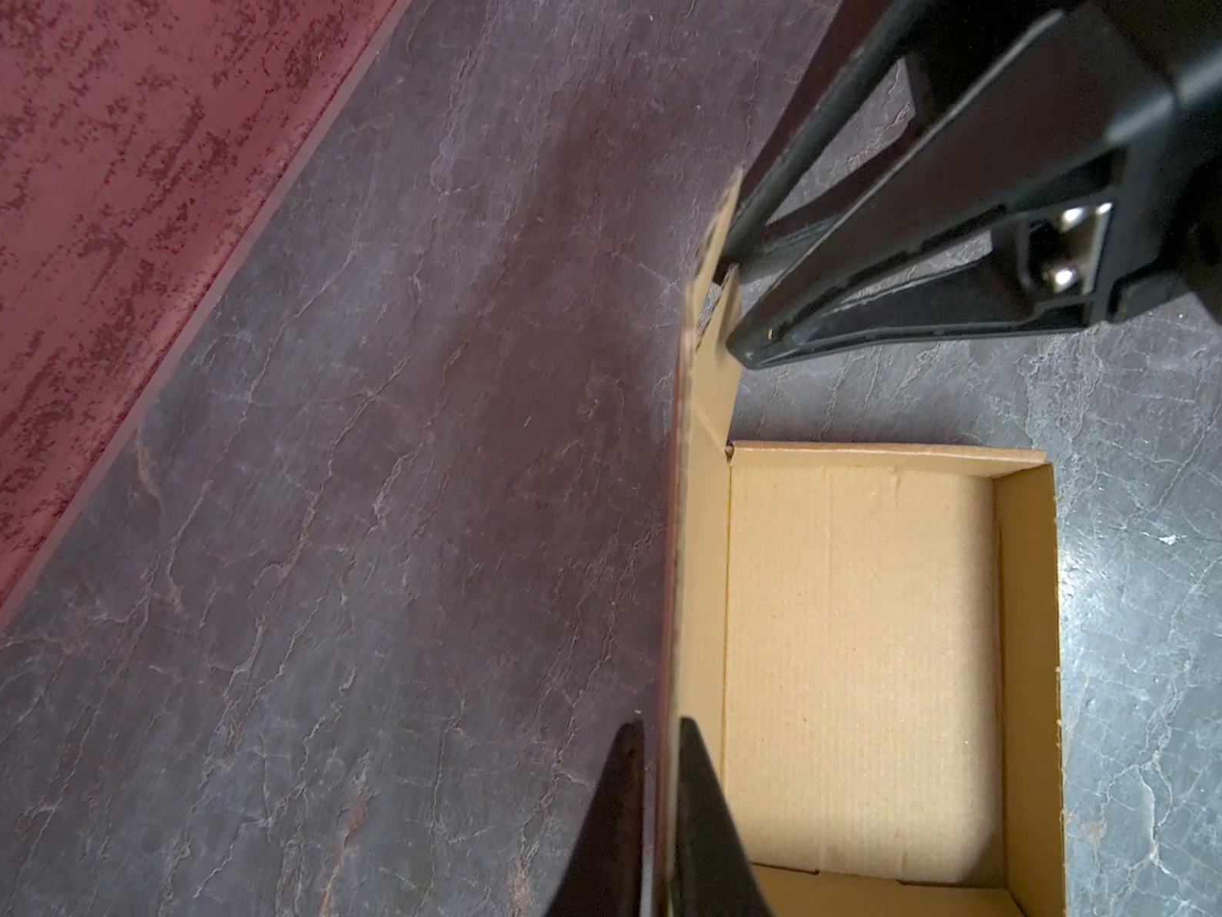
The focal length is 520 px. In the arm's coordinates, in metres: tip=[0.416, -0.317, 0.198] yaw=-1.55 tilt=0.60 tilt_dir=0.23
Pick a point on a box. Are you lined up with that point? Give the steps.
Box: pixel (863, 575)
Where the gripper would land, going straight down: (700, 602)
Error right in the picture: about 0.081 m
Error up in the picture: about 0.015 m
Picture right, in the arm's axes = (cos(yaw), sin(yaw)) = (cos(-1.55), sin(-1.55)) = (0.021, -1.000)
Picture up, in the arm's axes = (-sin(yaw), cos(yaw)) = (1.000, 0.021)
Move = error right * picture right + error up * picture up = 0.081 * (0.021, -1.000) + 0.015 * (1.000, 0.021) = (0.017, -0.081) m
New position = tip + move = (0.416, -0.317) + (0.017, -0.081) = (0.433, -0.398) m
Length of the move = sqrt(0.017^2 + (-0.081)^2) = 0.083 m
Lined up (within 0.02 m)? 0.083 >= 0.02, so no
